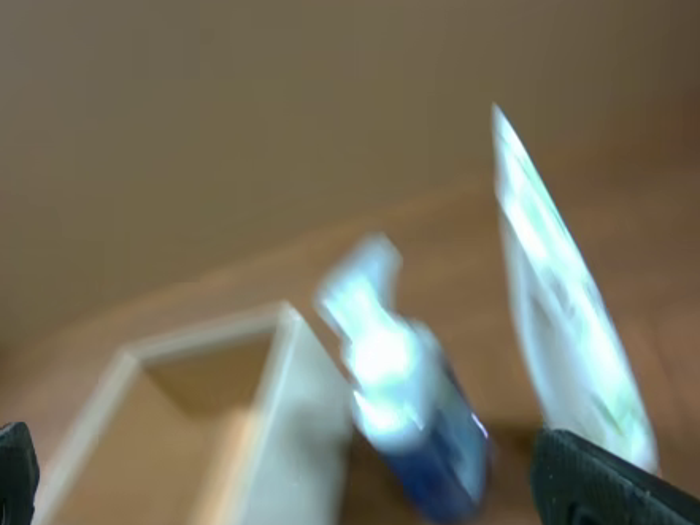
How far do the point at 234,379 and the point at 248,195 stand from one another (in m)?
0.296

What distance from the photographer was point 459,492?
1.004 ft

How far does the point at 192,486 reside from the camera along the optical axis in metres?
0.433

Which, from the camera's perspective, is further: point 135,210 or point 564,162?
point 135,210

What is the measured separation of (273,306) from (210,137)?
228 mm

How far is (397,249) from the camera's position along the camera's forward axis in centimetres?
57.7

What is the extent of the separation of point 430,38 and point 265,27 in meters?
0.176

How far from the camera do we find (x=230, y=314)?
2.053 ft

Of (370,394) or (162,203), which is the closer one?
(370,394)

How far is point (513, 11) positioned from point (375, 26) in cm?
13.6

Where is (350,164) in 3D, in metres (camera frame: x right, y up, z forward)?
(-0.002, 0.122, 0.641)

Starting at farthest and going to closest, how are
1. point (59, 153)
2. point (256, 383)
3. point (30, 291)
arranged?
point (30, 291) → point (59, 153) → point (256, 383)

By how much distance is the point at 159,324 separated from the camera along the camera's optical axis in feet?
2.273

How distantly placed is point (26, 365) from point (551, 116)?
84.4 centimetres

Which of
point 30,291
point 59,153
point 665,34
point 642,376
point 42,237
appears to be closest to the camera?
point 642,376

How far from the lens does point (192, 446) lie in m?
0.473

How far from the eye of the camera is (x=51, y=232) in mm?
738

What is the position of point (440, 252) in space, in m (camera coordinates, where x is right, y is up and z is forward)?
(0.090, 0.010, 0.538)

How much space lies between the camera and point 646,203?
46.3 cm

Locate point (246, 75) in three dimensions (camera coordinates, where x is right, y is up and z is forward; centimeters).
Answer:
(-11.9, 21.5, 58.1)

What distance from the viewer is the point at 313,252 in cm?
65.6

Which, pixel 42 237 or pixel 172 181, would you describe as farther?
pixel 42 237

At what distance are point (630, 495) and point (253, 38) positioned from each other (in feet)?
1.883
